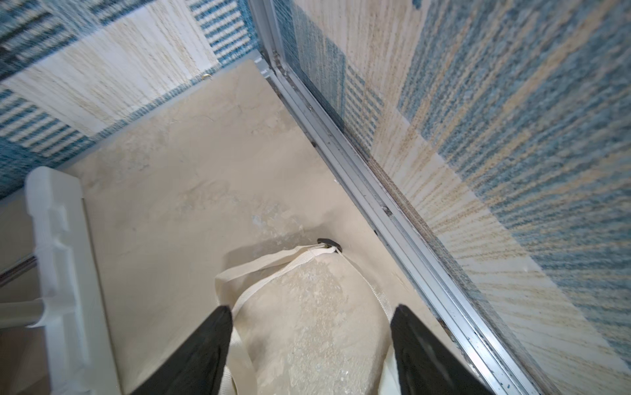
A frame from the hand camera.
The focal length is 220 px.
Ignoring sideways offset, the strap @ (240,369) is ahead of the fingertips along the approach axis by 79 mm.
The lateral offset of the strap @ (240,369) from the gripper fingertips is 82 mm to the left.
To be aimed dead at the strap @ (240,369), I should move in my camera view down.
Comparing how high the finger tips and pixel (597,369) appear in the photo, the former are higher.
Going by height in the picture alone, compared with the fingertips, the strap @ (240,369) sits lower.
